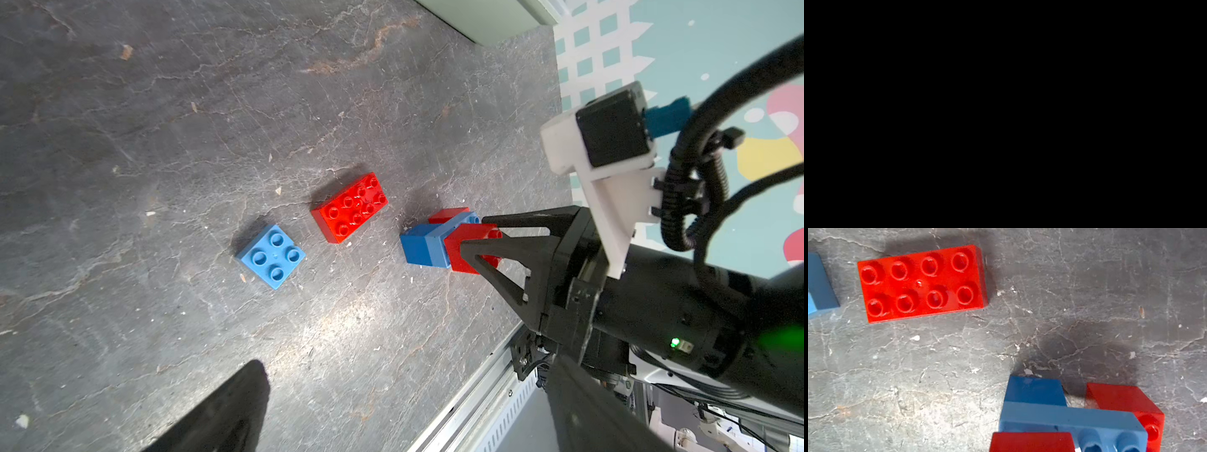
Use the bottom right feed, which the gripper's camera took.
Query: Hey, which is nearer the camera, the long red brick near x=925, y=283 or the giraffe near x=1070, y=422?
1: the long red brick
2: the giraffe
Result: 2
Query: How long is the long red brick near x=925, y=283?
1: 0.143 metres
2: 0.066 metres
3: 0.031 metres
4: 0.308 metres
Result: 2
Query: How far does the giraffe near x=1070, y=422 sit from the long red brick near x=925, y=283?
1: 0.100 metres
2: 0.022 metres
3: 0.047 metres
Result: 1
